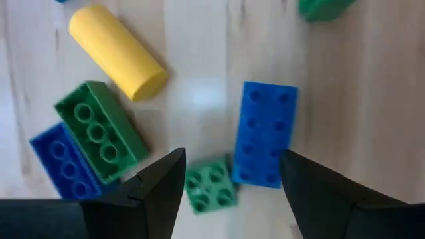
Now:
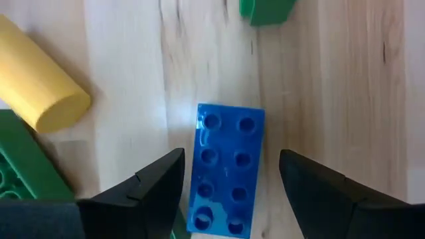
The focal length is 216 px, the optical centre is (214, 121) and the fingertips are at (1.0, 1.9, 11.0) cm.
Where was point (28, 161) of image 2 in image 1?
[121, 123]
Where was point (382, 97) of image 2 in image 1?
[418, 85]
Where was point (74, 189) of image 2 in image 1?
[149, 149]
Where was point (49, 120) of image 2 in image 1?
[140, 94]
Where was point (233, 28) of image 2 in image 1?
[290, 22]
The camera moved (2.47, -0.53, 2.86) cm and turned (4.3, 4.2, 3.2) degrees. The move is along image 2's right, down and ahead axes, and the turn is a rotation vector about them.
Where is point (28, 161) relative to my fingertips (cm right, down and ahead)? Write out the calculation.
Match in image 1: (121, 123)
Lens distortion: small
Corrected for the turn = (121, 123) rotated by (-4.3, -4.2, -3.2) degrees = (102, 145)
Shift in x = 102 - 28 = 74 px
Pixels from centre = 102 - 214 = -112 px
Depth = (focal length × move right - pixels from centre × move ahead) / shift = (216 × 2.47 - (-112) × 2.86) / 74 = (533.52 - (-320.32)) / 74 = 853.84 / 74 = 11.5 cm
Right of the camera = (x - centre x) × depth / focal length = (28 - 214) × 11.5 / 216 = -9.9 cm
Down from the camera = (y - centre y) × depth / focal length = (161 - 121) × 11.5 / 216 = 2.1 cm
From the fingertips = (right, down, depth) - fingertips = (-9.9, 2.1, 11.5) - (1.0, 1.9, 11.0) = (-10.9, 0.2, 0.5) cm
Between the fingers? no
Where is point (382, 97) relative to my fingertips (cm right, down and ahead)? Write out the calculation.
Match in image 1: (418, 85)
Lens distortion: small
Corrected for the turn = (418, 85) rotated by (-4.3, -4.2, -3.2) degrees = (386, 93)
Shift in x = 386 - 382 = 4 px, too small to triangulate
Estimated depth ≈ 11.7 cm
Right of the camera ≈ 9.3 cm
Down from the camera ≈ -1.3 cm
From the fingertips = (right, down, depth) - fingertips = (9.3, -1.3, 11.7) - (1.0, 1.9, 11.0) = (8.3, -3.2, 0.7) cm
Between the fingers? no
